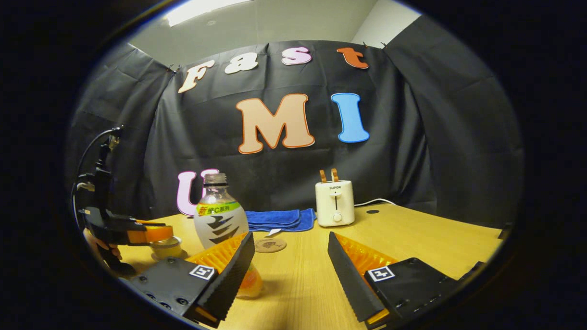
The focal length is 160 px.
Of the two, the spot at (273, 193) and the spot at (409, 260), which one is farther back? Tell me briefly. I think the spot at (273, 193).
Of the two, the spot at (392, 113) and the spot at (200, 209), which one is farther back? Tell me briefly. I think the spot at (392, 113).
How far does the spot at (301, 79) lie from the point of view of this shot? No need to be exact. Tell me briefly. I'd estimate 74 cm.
Camera distance of the spot at (256, 61)? No need to be exact. Tell me briefly. 77 cm from the camera.
Depth of the spot at (356, 88) from the viewer? No need to be exact. Tell me briefly. Depth: 71 cm.
